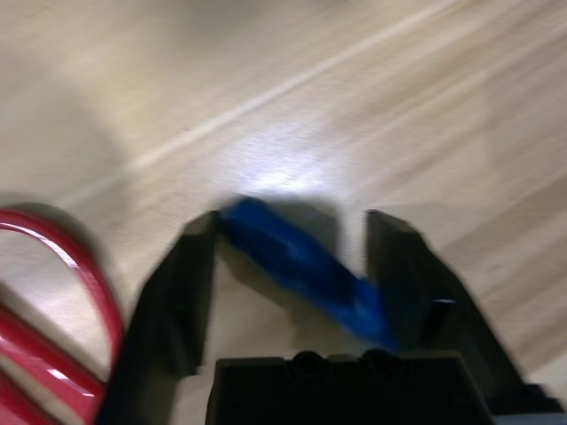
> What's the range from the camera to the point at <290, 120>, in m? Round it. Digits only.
0.14
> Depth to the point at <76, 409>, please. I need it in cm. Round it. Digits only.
15
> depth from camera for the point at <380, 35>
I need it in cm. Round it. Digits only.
14
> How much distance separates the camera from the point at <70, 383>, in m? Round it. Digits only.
0.15
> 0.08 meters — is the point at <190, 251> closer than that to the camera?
No.
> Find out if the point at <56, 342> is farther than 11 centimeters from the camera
Yes.
